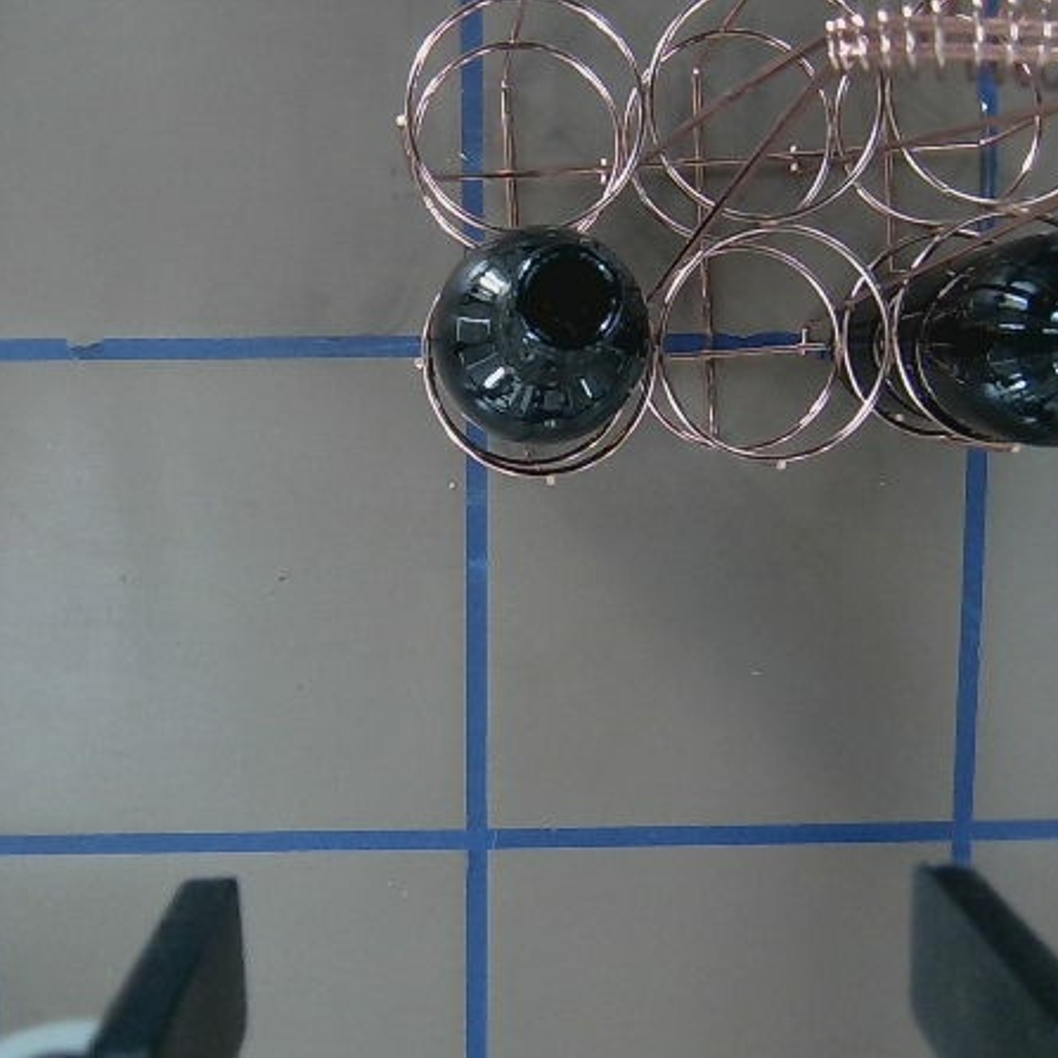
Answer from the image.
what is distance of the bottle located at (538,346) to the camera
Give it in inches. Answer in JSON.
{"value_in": 10.3}
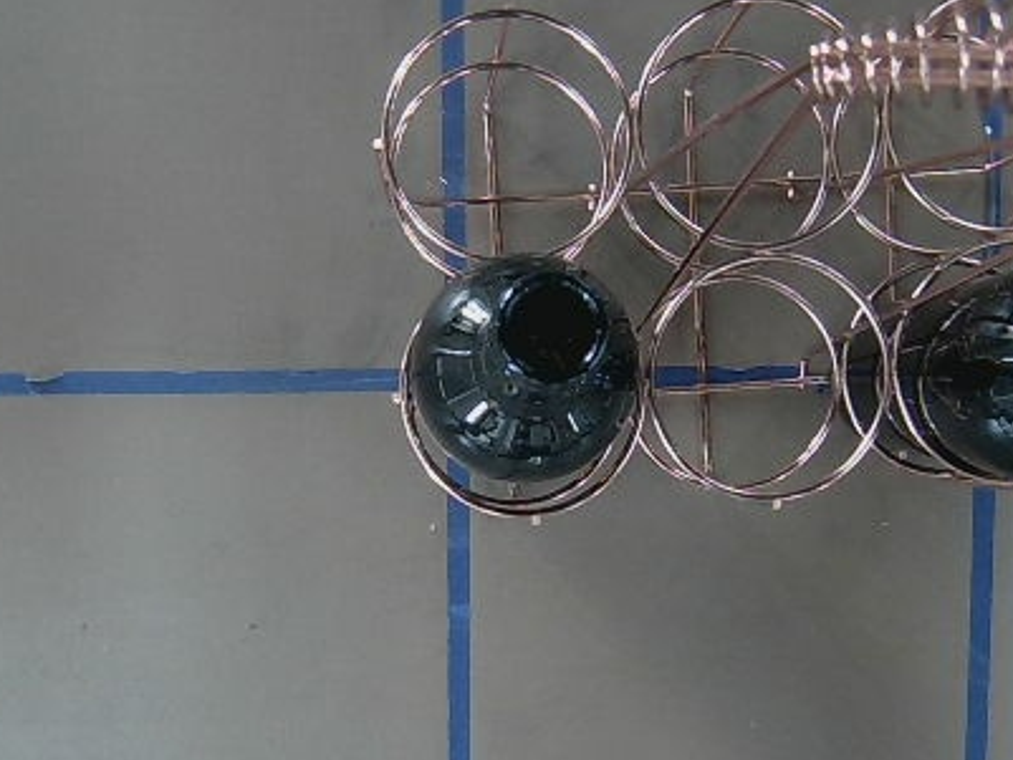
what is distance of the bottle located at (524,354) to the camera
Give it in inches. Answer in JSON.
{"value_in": 10.5}
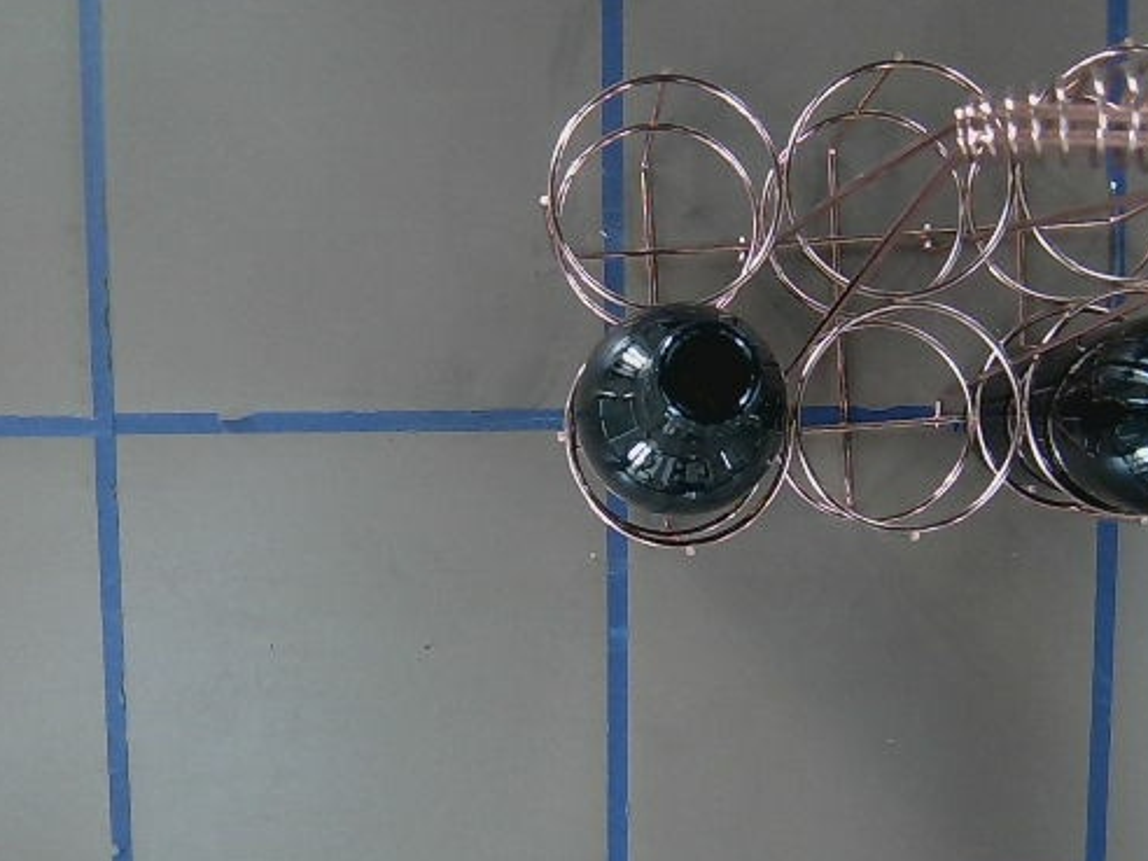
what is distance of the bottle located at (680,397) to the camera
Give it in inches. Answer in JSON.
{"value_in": 10.4}
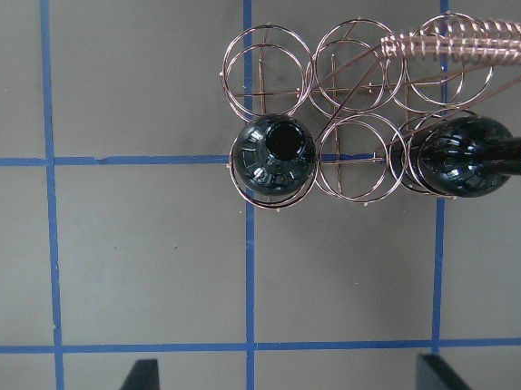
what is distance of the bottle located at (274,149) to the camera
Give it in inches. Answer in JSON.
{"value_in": 10.4}
